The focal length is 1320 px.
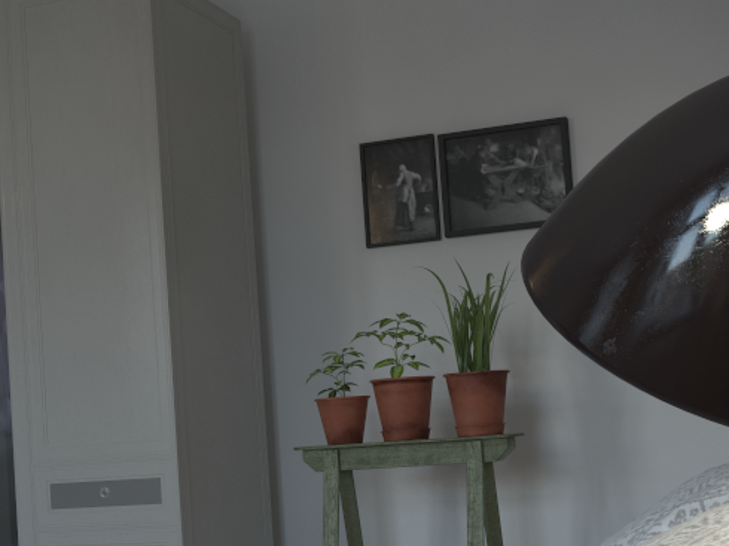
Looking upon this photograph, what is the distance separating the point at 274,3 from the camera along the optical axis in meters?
4.51

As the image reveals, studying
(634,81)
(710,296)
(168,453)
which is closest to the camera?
(710,296)

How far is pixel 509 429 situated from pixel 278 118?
130 centimetres

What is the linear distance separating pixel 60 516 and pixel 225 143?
127cm

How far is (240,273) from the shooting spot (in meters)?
4.20

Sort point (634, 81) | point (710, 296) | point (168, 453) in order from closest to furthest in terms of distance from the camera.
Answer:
point (710, 296) → point (168, 453) → point (634, 81)

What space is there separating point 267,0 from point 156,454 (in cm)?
167

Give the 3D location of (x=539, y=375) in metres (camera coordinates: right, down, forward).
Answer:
(0.54, 0.32, 4.08)

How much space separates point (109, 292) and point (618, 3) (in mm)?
1776

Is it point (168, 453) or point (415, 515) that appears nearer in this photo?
point (168, 453)

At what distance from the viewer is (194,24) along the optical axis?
13.4 feet

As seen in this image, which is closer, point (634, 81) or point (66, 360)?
point (66, 360)

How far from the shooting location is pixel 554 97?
163 inches

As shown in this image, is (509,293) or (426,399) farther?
(509,293)

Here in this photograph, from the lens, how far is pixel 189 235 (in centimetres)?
389

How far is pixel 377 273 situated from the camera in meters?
4.30

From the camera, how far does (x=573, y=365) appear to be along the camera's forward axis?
405 cm

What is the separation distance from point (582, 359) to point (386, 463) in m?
0.75

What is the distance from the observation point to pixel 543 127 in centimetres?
413

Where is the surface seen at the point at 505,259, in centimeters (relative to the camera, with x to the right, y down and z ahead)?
(44, -4, 416)

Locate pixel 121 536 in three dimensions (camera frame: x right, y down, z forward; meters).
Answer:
(-0.69, 0.74, 3.70)

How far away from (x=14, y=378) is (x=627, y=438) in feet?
6.03

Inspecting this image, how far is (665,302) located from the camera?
1.26 feet
